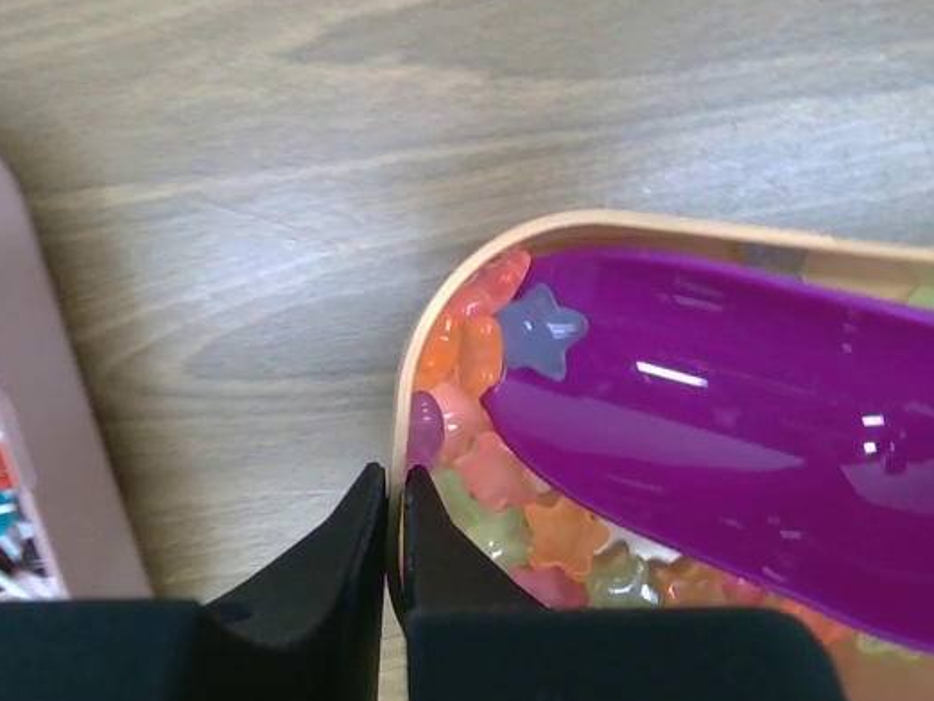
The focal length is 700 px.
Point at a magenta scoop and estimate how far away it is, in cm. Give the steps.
Location: (786, 429)
Edges: (726, 569), (793, 280)
Size in pixels = sqrt((793 - 726)^2 + (569 - 280)^2) = 297 px
Physical size: about 6.9 cm
Depth = focal length * physical size / size in pixels = 700 * 6.9 / 297 = 16.3 cm
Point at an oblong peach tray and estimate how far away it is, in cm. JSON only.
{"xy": [929, 696], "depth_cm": 17.5}
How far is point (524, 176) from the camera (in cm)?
18.5
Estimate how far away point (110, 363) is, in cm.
20.2
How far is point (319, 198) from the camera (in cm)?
18.9
